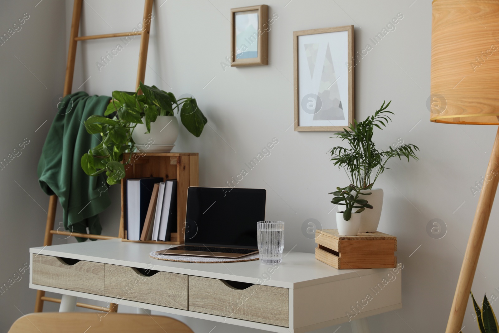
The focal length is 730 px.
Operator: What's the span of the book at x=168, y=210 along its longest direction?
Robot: 0.22 metres
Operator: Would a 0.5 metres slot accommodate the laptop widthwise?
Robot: yes
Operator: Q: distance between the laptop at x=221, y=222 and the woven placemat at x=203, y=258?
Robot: 0.20 metres
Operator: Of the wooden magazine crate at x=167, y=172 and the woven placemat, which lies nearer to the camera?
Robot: the woven placemat
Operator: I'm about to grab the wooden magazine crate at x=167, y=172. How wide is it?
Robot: 0.29 metres
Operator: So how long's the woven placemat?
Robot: 0.35 metres
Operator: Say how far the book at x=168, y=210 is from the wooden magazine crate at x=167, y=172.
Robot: 0.22 metres
